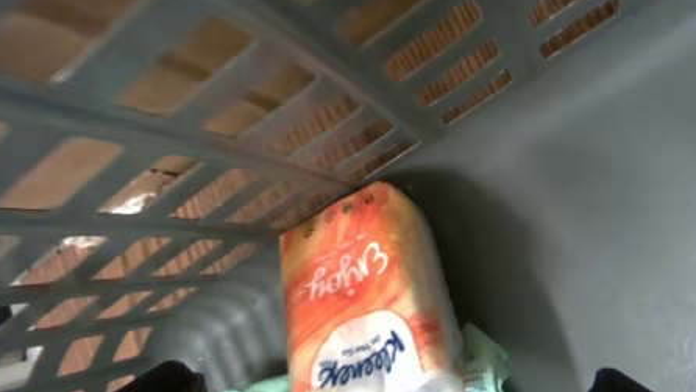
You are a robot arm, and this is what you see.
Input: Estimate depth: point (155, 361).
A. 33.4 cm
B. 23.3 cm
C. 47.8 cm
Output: B
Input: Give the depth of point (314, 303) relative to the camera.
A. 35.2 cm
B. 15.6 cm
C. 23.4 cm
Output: B
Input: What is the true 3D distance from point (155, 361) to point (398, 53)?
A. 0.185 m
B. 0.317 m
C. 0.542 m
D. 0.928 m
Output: A
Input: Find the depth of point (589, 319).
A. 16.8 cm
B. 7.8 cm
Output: A
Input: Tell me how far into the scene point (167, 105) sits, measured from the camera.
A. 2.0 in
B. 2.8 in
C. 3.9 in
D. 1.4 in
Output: C
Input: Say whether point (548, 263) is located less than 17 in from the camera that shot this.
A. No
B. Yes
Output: B
